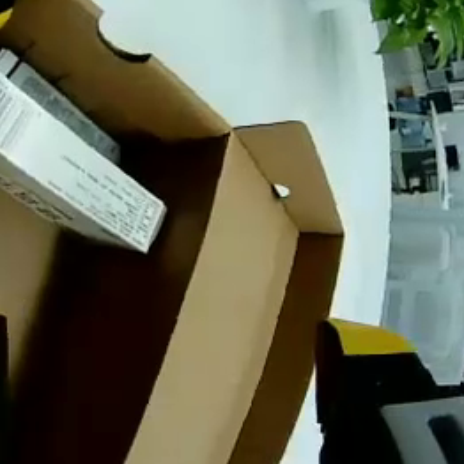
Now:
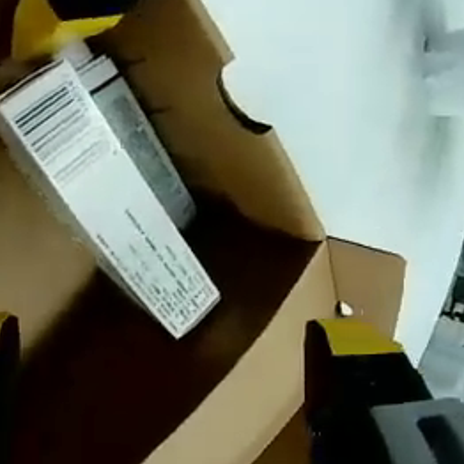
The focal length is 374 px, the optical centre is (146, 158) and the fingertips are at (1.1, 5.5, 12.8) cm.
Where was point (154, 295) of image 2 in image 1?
[112, 219]
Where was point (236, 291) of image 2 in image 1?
[178, 203]
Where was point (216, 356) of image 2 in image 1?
[178, 272]
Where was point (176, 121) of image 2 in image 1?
[76, 81]
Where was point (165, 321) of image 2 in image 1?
[129, 238]
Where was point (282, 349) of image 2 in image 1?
[235, 240]
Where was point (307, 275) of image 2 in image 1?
[228, 166]
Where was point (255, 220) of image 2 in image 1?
[169, 137]
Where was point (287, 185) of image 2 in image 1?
[180, 95]
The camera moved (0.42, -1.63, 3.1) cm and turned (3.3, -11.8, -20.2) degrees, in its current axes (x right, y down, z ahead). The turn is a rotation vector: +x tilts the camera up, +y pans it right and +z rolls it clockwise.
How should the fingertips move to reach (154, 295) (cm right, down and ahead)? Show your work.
In image 1: (112, 219)
Lens distortion: too large to triangulate
Estimated depth ~ 13.6 cm
Right of the camera ~ 0.3 cm
Down from the camera ~ 5.2 cm
Offset = (right, down, depth) - fingertips = (0.3, 5.2, 13.6) - (1.1, 5.5, 12.8) = (-0.8, -0.3, 0.8) cm
Between the fingers? maybe
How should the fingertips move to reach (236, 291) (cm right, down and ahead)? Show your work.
In image 1: (178, 203)
Lens distortion: too large to triangulate
Estimated depth ~ 15.4 cm
Right of the camera ~ 3.9 cm
Down from the camera ~ 5.8 cm
Offset = (right, down, depth) - fingertips = (3.9, 5.8, 15.4) - (1.1, 5.5, 12.8) = (2.8, 0.3, 2.6) cm
Between the fingers? no
